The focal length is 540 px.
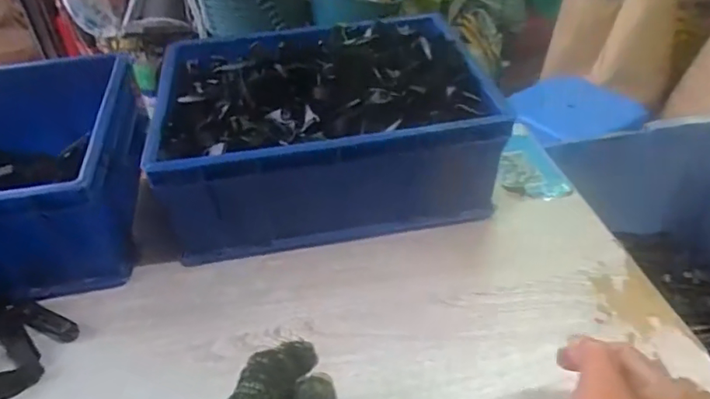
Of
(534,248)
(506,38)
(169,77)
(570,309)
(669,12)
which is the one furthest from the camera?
(506,38)

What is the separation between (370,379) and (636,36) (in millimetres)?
1462

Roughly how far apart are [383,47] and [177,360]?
15.54 inches

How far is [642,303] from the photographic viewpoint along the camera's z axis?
0.479 meters

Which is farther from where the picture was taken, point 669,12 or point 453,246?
point 669,12

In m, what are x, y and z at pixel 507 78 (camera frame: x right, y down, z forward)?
(0.673, -0.534, 2.364)

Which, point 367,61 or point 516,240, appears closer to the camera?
point 516,240

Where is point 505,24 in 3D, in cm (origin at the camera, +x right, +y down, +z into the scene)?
(63.8, -74.2, 227.5)

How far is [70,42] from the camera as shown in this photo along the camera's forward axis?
1927 mm

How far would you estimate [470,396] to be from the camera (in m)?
0.423

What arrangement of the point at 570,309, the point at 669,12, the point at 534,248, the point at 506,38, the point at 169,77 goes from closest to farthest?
the point at 570,309 < the point at 534,248 < the point at 169,77 < the point at 669,12 < the point at 506,38

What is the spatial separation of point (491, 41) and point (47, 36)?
66.59 inches

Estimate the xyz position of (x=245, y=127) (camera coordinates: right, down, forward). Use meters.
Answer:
(-0.110, -0.072, 0.539)

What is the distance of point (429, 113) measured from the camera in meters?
0.523

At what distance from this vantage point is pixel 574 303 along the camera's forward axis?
482 mm

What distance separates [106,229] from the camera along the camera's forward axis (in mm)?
505

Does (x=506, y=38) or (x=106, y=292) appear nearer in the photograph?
(x=106, y=292)

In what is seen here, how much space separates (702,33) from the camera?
157.4 centimetres

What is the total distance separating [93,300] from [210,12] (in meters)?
1.297

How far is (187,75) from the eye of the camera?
60.8 cm

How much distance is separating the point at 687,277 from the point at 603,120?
64.3 centimetres

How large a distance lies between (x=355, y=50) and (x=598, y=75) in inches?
47.82

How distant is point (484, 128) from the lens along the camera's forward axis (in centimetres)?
50.5
